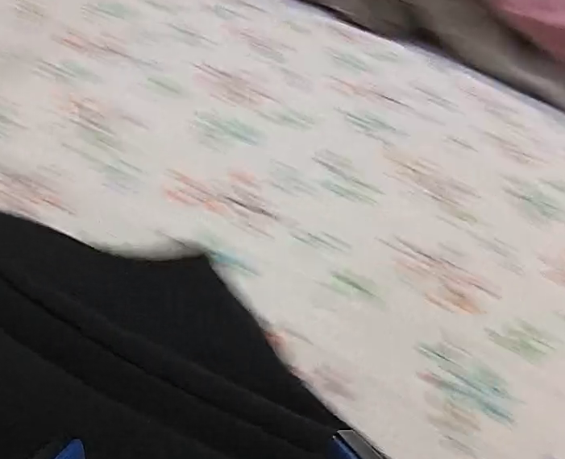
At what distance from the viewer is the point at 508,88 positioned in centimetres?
54.6

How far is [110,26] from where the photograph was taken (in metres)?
0.47

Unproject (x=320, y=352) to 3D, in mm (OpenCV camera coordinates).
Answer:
(16, 50, 243)

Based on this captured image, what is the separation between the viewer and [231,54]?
46.1 cm

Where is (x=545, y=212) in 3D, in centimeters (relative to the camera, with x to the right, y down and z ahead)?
(17.5, -1.5, 37.6)

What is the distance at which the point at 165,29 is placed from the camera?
480 mm

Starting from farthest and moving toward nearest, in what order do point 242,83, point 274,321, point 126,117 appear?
point 242,83
point 126,117
point 274,321

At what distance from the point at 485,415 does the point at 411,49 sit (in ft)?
1.37

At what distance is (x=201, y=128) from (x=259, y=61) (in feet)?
0.41

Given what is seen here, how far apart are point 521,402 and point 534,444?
0.02 meters

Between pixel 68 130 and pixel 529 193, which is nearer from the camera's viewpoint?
pixel 68 130

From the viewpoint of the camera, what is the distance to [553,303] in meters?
0.30

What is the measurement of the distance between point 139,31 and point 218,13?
9.4cm

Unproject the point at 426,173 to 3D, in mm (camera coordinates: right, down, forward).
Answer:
(91, -36, 376)

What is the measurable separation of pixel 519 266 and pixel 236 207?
6.27 inches

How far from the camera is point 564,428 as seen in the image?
9.29 inches

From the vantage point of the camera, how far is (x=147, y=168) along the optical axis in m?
0.32

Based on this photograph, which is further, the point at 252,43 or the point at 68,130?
the point at 252,43

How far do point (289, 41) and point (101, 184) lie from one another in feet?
0.88

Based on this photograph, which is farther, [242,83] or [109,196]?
[242,83]

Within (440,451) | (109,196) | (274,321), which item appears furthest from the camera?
(109,196)

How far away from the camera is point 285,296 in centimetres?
26.4

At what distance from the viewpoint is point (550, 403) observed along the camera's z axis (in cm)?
24.6
